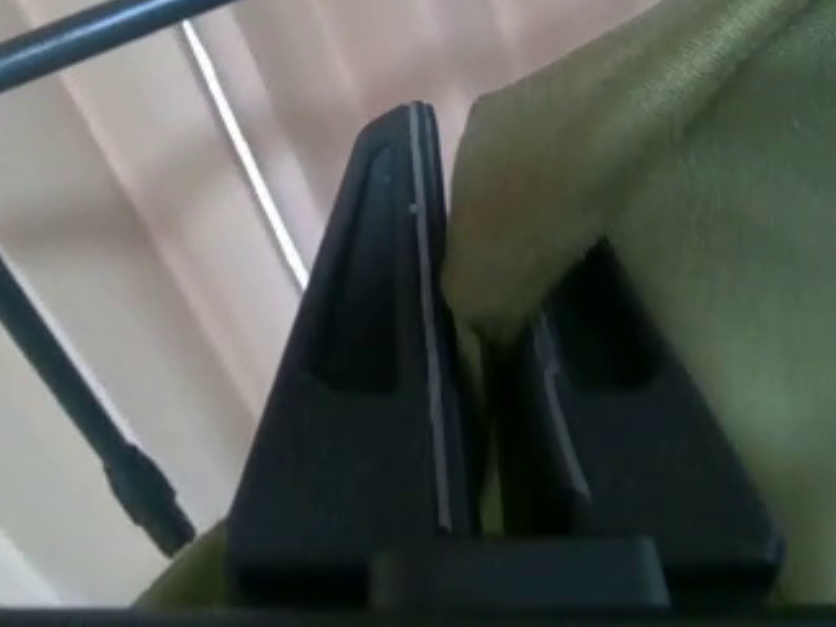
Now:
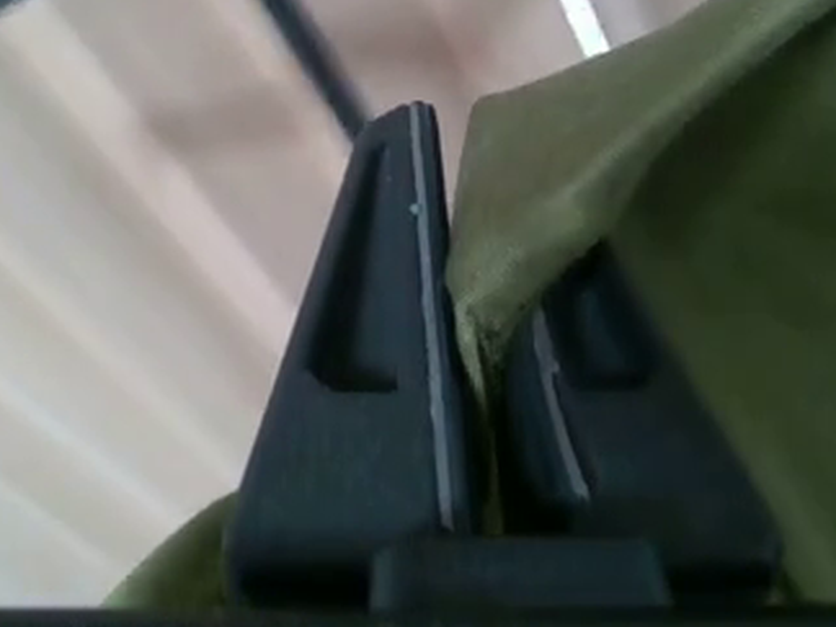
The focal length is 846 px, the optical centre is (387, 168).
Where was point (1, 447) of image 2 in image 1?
out of view
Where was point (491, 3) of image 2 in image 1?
[181, 186]
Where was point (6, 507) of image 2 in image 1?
out of view
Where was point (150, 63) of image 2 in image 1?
out of view
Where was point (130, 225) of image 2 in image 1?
out of view
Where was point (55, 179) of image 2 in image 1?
out of view
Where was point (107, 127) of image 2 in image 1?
out of view
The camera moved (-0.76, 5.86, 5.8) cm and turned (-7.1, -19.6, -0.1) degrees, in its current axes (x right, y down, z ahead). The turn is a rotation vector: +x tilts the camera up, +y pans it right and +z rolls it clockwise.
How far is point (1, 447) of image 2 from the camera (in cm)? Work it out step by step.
Same point in image 1: out of view, so can't triangulate
Depth by eye: about 110.7 cm
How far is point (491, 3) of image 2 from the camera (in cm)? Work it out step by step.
Same point in image 1: (181, 186)
Lens distortion: small
With the camera's turn undone = (181, 186) rotated by (7.1, 19.6, 0.1) degrees = (475, 81)
Disparity in y = 81 - 3 = 78 px
Pixels from centre = 81 - 168 = -87 px
Depth = (focal length * move down - pixels from centre * move ahead) / disparity = (846 * 5.86 - (-87) * 5.8) / 78 = (4957.56 - (-504.6)) / 78 = 5462.16 / 78 = 70.0 cm
